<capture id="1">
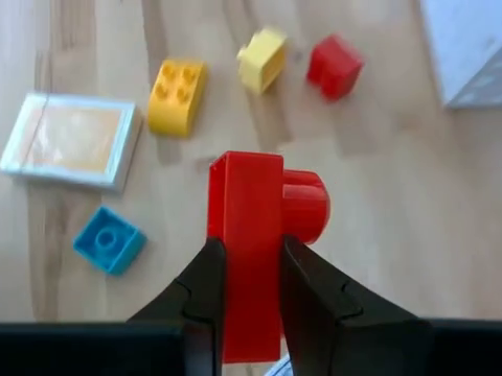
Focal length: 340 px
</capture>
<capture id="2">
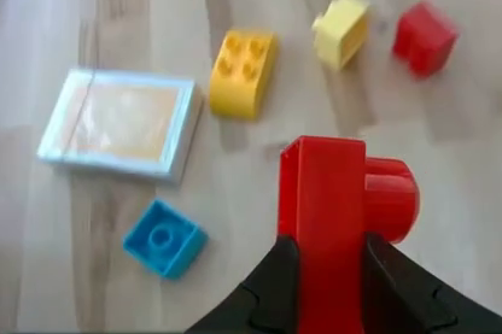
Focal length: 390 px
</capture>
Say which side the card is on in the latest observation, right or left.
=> left
